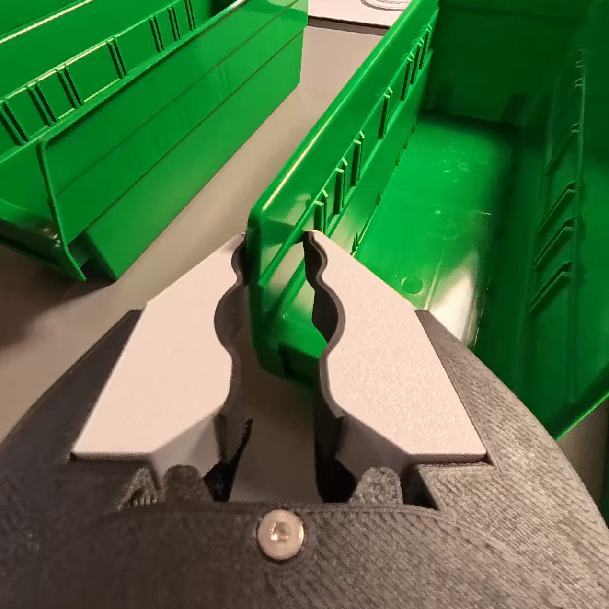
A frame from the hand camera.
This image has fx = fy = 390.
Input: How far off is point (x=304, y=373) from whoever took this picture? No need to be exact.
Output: 16 centimeters.
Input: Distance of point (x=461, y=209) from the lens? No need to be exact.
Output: 26 centimeters.
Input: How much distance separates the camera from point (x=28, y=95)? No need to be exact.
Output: 21 centimeters.
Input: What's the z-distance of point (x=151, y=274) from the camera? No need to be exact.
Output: 23 centimeters.
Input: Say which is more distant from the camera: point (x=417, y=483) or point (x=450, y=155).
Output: Point (x=450, y=155).
